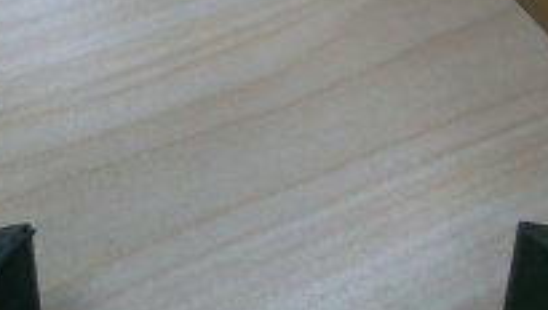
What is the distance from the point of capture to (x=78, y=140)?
122 mm

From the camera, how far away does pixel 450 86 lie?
0.455ft

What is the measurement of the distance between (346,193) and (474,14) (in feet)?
0.209

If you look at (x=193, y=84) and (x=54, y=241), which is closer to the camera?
(x=54, y=241)

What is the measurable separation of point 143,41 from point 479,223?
0.281ft

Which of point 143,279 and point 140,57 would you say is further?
point 140,57

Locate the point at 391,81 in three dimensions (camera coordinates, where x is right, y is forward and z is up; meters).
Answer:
(0.027, 0.138, 0.017)

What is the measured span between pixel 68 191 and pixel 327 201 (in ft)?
0.173

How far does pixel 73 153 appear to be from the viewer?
0.120 m

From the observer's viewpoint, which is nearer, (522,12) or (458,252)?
(458,252)

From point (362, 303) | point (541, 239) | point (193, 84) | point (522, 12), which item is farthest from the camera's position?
point (522, 12)

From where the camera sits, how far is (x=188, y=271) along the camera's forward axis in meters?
0.108

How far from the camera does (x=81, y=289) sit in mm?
104

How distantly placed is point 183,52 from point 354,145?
0.151 feet

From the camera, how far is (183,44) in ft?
0.460

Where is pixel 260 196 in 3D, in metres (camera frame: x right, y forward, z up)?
(-0.003, 0.118, -0.009)

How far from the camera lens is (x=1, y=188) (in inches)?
4.50

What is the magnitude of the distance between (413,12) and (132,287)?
97 mm

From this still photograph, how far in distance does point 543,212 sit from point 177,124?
3.07 inches

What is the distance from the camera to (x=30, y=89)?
0.424ft

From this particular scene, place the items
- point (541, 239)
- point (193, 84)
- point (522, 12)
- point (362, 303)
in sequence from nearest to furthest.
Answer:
1. point (541, 239)
2. point (362, 303)
3. point (193, 84)
4. point (522, 12)

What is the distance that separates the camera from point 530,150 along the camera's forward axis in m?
0.130

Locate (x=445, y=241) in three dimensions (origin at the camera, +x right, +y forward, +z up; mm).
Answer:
(33, 116, -17)
